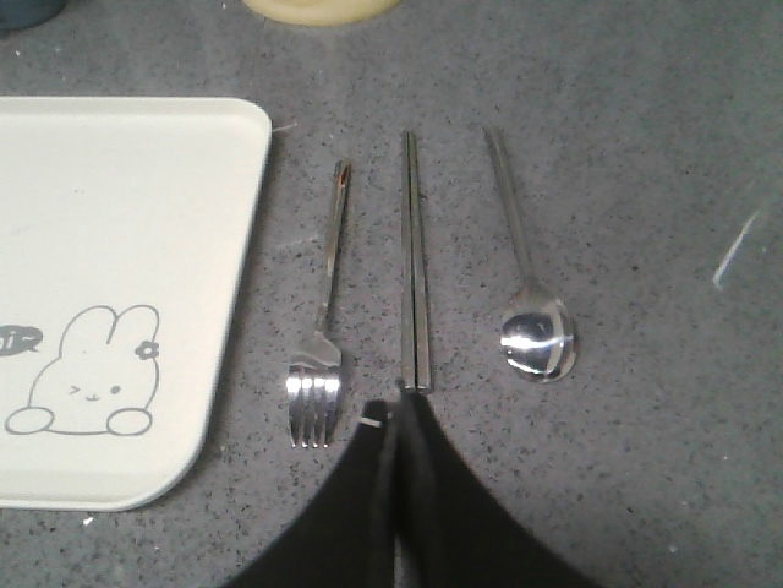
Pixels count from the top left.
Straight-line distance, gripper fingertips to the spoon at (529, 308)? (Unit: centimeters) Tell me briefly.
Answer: Around 20.7 cm, I'd say.
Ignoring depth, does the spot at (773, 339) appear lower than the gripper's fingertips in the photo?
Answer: No.
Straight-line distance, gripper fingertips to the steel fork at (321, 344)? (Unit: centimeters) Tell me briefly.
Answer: Around 18.7 cm, I'd say.
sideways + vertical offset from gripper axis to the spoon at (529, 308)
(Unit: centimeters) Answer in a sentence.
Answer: It's 6.8 cm right and 5.2 cm down in the gripper's frame.
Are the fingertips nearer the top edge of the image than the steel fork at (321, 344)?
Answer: No.
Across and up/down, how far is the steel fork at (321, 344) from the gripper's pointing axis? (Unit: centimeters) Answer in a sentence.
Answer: It's 3.8 cm left and 6.5 cm down in the gripper's frame.
